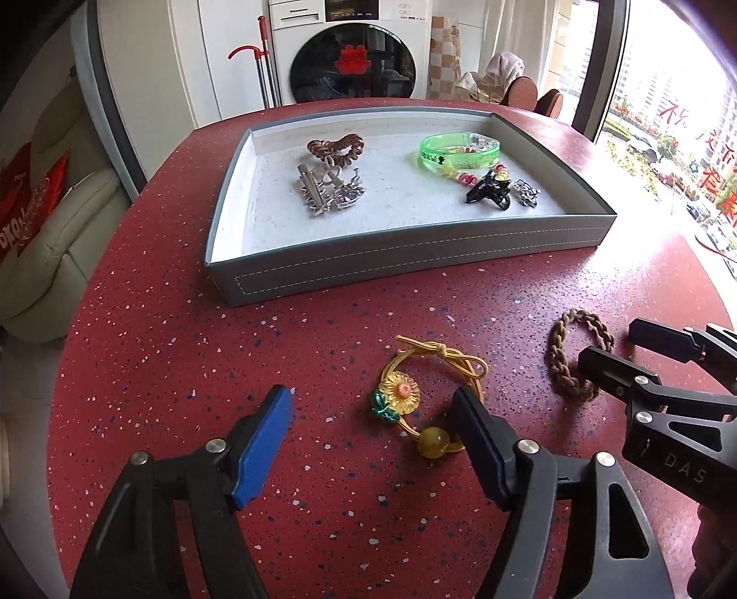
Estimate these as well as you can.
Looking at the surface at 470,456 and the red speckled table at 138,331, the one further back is the red speckled table at 138,331.
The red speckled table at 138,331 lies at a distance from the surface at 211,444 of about 13.6 cm.
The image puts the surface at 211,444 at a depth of 7.0 cm.
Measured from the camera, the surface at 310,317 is 14.8 cm away.
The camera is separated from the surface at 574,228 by 15.7 cm.
